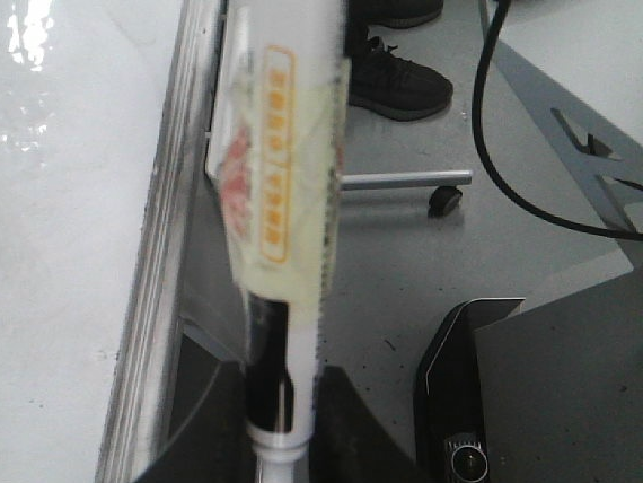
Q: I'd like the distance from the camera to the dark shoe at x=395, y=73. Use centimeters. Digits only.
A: 120.8
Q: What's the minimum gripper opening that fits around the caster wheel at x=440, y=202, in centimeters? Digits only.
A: 5.6
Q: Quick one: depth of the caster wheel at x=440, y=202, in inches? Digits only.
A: 43.6
